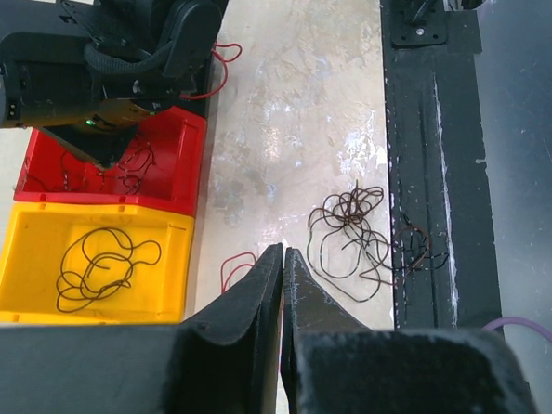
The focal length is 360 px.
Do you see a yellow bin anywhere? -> yes
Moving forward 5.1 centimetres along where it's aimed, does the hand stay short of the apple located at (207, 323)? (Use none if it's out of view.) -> none
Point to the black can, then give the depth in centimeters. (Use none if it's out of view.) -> none
